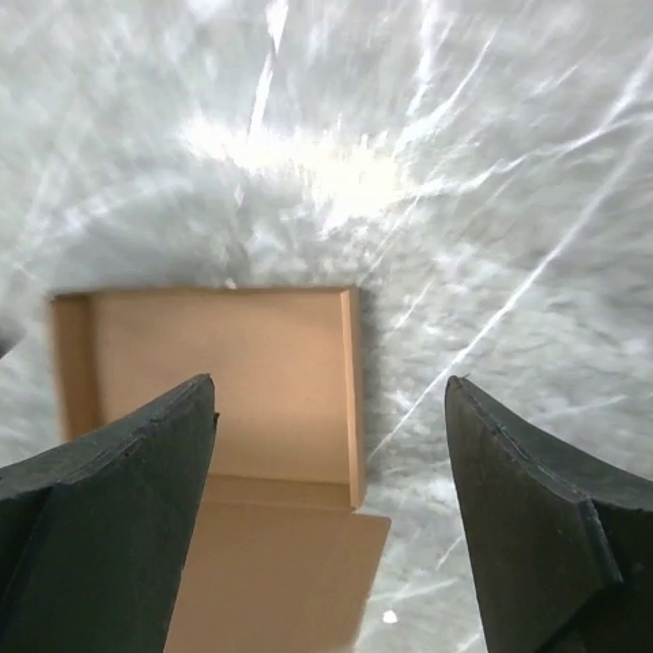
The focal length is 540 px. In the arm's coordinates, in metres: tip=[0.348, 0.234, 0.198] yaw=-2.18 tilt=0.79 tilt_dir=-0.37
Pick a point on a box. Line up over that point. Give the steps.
Box: pixel (280, 563)
Where the gripper would land: (412, 322)
Gap right in the image ≈ -0.052 m
Gap up in the image ≈ -0.112 m
Image right, in the arm's axes = (cos(yaw), sin(yaw)) = (cos(-2.18), sin(-2.18)) = (-0.572, -0.820)
Image up, in the arm's axes = (-sin(yaw), cos(yaw)) = (0.820, -0.572)
Move = gap right × image right + gap up × image up = -0.052 × (-0.572, -0.820) + (-0.112) × (0.820, -0.572) = (-0.062, 0.107) m
Goal = tip + move = (0.348, 0.234) + (-0.062, 0.107) = (0.286, 0.341) m
Distance to move = √((-0.062)² + 0.107²) = 0.124 m
Lined up already (within 0.02 m)? 0.124 ≥ 0.02, so no
